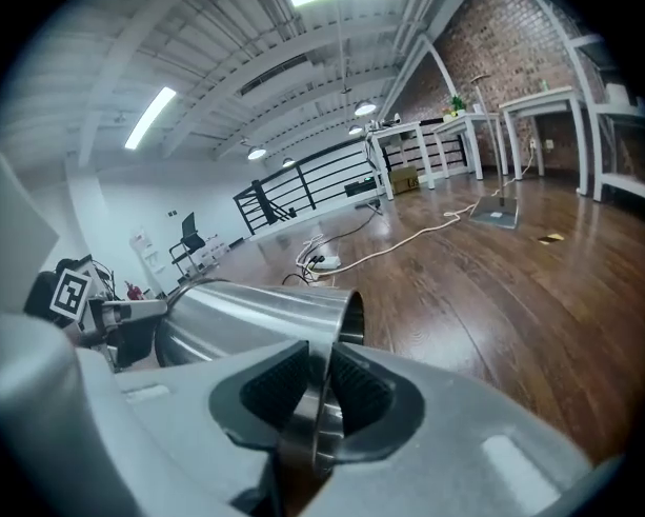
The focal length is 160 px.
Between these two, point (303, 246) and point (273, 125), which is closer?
point (303, 246)

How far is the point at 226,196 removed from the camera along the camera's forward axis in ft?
13.131

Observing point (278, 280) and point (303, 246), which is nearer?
point (278, 280)

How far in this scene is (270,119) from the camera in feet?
10.600

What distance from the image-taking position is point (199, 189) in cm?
315.5

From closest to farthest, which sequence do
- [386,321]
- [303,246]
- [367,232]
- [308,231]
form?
[386,321], [367,232], [303,246], [308,231]

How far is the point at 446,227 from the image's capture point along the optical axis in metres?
0.639

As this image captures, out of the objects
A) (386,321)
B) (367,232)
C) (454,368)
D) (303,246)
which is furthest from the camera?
(303,246)

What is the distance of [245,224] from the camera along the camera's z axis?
4.555 metres

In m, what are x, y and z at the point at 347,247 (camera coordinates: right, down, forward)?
(0.141, -0.059, 0.880)

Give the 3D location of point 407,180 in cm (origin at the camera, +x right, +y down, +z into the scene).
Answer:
(111.2, -102.4, 182.2)

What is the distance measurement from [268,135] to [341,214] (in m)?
4.812

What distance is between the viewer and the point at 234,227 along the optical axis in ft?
13.435

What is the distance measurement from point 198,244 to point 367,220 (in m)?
2.459

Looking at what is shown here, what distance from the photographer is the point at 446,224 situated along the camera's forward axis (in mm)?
661

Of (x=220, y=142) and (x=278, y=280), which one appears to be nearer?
(x=278, y=280)

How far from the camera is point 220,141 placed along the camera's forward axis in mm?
3409

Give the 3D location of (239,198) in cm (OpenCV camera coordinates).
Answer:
(-161.3, -117.6, 278.7)

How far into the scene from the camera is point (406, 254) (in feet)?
1.935

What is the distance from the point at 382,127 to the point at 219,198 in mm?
4187

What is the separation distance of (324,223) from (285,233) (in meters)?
0.735

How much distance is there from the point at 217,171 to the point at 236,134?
1.158m

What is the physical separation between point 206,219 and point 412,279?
4300 millimetres
